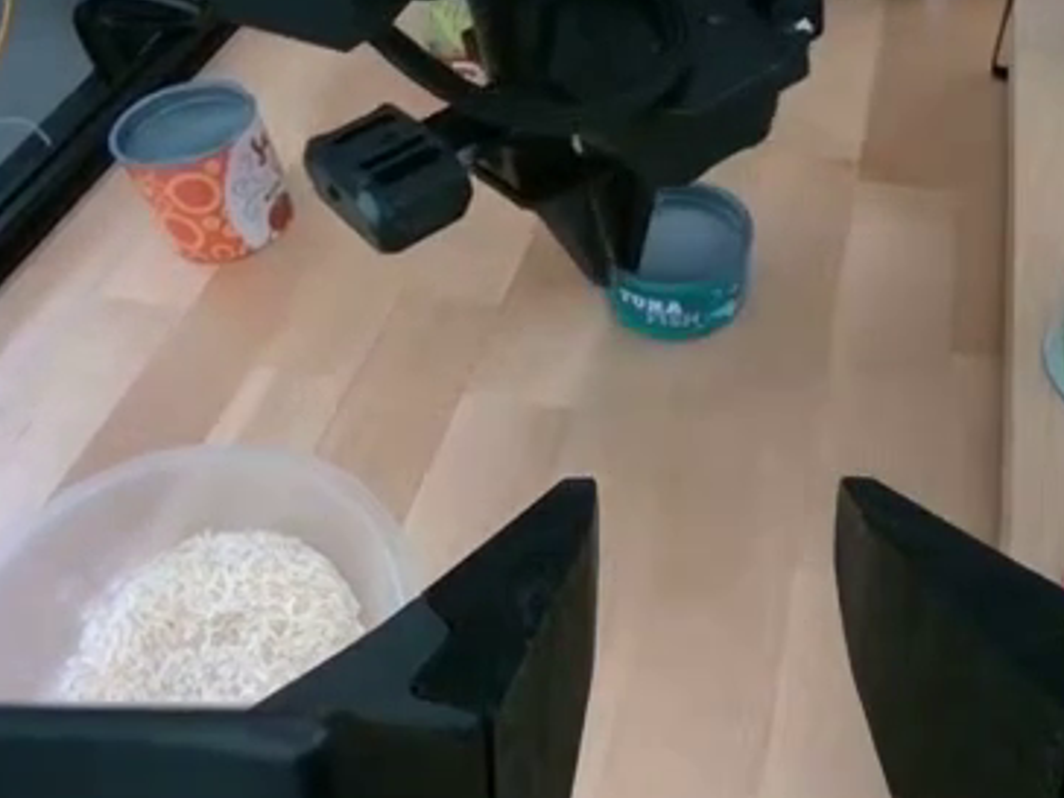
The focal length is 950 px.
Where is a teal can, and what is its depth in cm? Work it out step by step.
Position in the image: (682, 276)
Endpoints: (646, 335), (733, 196)
Size in pixels = √((733 − 646)² + (335 − 196)²) = 164 px
Real size ≈ 6.7 cm
Depth = focal length × real size / size in pixels = 950 × 6.7 / 164 = 38.8 cm
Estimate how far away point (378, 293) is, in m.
0.425
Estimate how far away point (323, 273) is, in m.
0.435
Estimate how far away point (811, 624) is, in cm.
31.2
